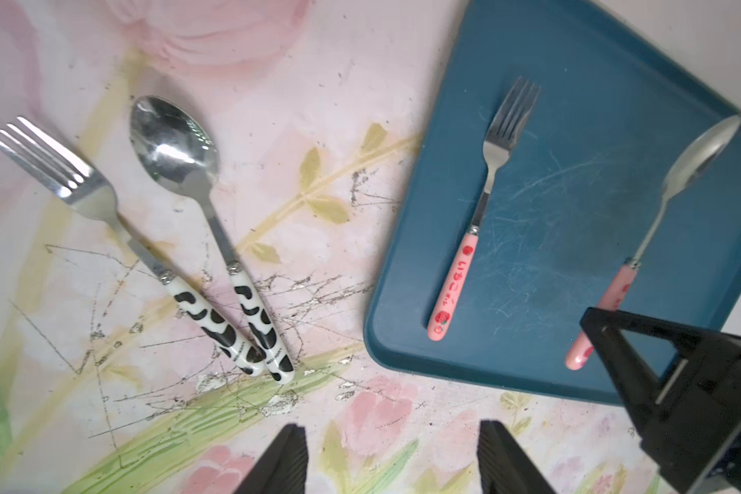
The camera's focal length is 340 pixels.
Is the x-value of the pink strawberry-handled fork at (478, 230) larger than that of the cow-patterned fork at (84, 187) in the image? yes
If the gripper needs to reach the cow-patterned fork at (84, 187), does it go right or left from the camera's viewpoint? left
